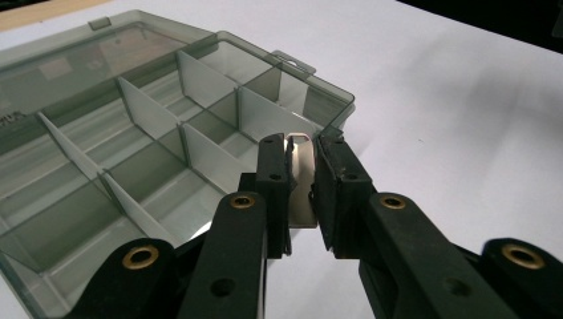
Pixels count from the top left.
| sensor-to-surface at (x=150, y=205) distance | 17.4 cm |
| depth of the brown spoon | brown spoon not found |
| depth at the surface at (x=51, y=37) | 26.4 cm |
| small flat metal plate position in the image | (x=302, y=165) |
